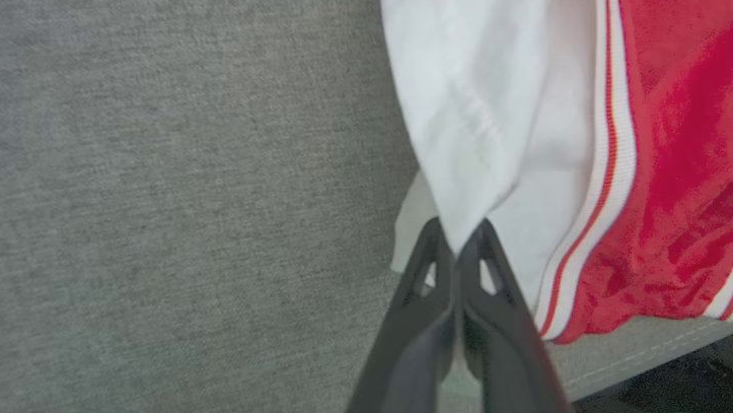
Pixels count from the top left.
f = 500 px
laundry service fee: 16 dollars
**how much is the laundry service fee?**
the laundry service fee is 16 dollars.

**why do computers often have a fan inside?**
the fan moves air to keep the parts from overheating.

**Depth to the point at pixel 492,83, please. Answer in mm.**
about 110 millimetres

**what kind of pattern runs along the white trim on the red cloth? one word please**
striped

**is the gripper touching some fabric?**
yes, it's pinching white fabric

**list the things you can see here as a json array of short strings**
["gripper", "white cloth", "red cloth with white trim", "grey fabric surface"]

